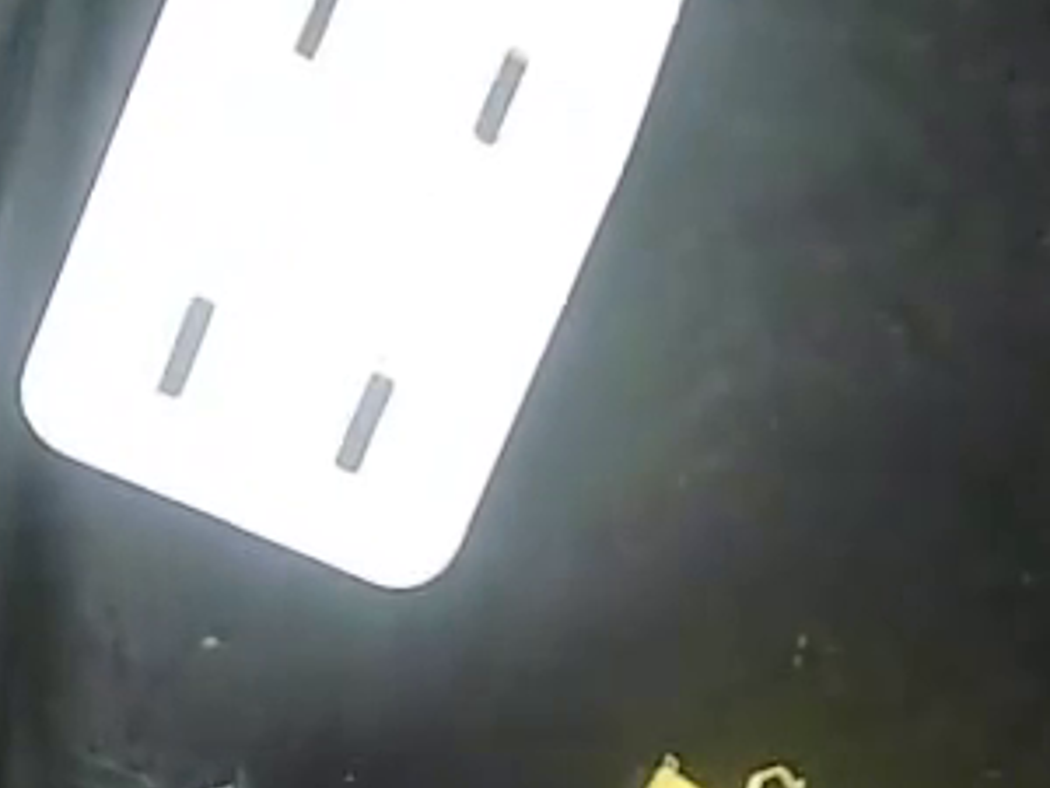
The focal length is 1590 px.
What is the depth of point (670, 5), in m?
0.098
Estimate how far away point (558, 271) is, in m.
0.099
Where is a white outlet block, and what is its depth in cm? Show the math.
Location: (348, 190)
Edges: (147, 52), (594, 236)
Size in pixels = sqrt((594 - 147)**2 + (236 - 52)**2) = 483 px
Actual size ~ 2.9 cm
Distance = focal length * actual size / size in pixels = 1590 * 2.9 / 483 = 9.5 cm
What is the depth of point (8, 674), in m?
0.124
